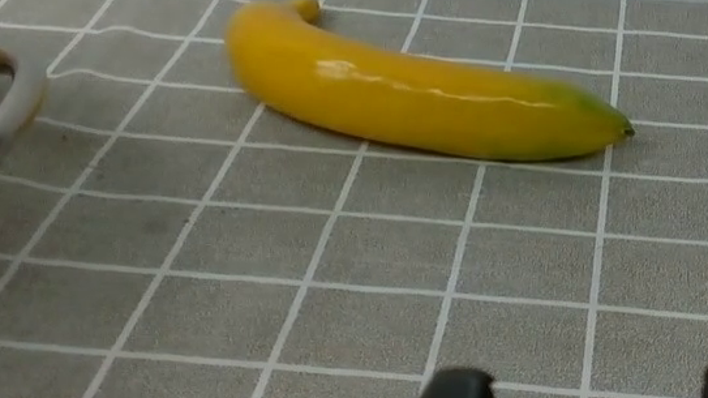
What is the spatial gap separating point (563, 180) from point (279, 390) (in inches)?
5.51

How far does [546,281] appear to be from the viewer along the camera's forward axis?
0.391m

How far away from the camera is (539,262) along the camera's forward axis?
0.399 meters

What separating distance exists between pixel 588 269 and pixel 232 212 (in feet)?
0.426

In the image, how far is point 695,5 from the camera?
1.790 ft

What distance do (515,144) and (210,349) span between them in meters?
0.136

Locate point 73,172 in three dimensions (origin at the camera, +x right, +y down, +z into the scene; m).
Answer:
(-0.102, -0.010, 0.464)

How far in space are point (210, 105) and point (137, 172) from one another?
5.3 centimetres

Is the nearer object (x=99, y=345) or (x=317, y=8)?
(x=99, y=345)

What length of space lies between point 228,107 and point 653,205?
0.591ft

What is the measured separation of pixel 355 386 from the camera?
0.360 m

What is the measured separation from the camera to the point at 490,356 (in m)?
0.364

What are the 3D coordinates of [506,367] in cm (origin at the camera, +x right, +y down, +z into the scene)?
(4.6, 5.1, 36.0)

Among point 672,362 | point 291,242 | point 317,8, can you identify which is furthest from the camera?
point 317,8

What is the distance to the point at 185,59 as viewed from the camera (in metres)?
0.531

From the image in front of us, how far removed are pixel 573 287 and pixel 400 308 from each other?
5.7 cm

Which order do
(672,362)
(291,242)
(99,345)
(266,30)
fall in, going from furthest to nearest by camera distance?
(266,30)
(291,242)
(99,345)
(672,362)

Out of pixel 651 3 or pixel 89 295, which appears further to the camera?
pixel 651 3

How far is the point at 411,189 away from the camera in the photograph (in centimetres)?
44.0

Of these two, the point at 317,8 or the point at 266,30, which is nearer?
the point at 266,30

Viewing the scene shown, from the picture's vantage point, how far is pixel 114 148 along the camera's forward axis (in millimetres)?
478

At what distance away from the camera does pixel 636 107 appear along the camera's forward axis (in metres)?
0.476

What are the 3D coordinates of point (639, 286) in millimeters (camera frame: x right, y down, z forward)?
(93, 29, 383)
